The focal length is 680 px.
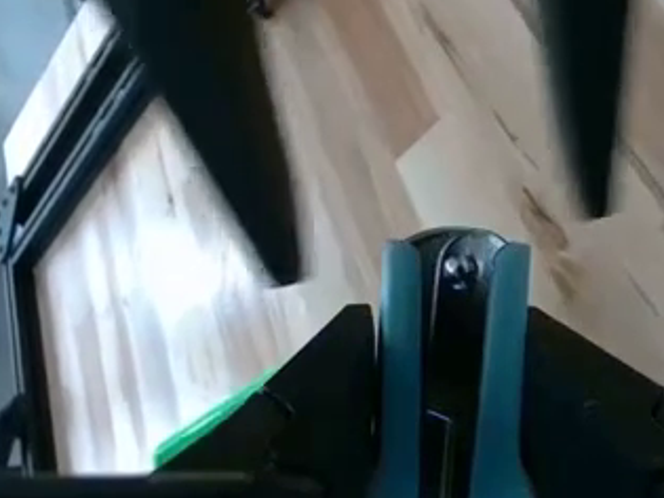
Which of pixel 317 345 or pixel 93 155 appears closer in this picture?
pixel 317 345

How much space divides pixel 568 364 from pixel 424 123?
25.0 centimetres

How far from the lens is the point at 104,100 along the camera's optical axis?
557mm

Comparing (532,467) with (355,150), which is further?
(355,150)

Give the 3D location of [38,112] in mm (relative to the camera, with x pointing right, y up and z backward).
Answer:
(-285, 134, -686)

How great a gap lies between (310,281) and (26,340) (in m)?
0.360

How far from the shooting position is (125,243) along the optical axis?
1.746 ft

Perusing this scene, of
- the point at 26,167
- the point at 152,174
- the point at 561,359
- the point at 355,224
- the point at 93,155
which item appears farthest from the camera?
the point at 26,167

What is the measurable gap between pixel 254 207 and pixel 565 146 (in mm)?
42

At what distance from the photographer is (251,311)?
40.2 centimetres

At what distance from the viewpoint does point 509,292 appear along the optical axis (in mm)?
92

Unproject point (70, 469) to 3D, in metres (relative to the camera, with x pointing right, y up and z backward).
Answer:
(-0.203, -0.172, -0.554)

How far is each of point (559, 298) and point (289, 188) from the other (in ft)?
0.601

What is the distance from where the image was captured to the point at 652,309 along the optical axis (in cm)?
22.9

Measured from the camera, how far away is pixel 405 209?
1.058 ft

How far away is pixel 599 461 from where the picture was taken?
0.069 m

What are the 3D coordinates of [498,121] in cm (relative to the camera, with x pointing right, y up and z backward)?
(7.2, 5.5, -28.8)

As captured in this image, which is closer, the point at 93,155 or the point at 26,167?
the point at 93,155

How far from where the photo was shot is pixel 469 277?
0.095m

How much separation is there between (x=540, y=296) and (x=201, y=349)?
0.244 m

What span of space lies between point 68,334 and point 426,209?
15.38 inches

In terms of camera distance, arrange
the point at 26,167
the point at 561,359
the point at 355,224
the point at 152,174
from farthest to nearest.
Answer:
1. the point at 26,167
2. the point at 152,174
3. the point at 355,224
4. the point at 561,359

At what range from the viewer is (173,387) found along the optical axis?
0.457m
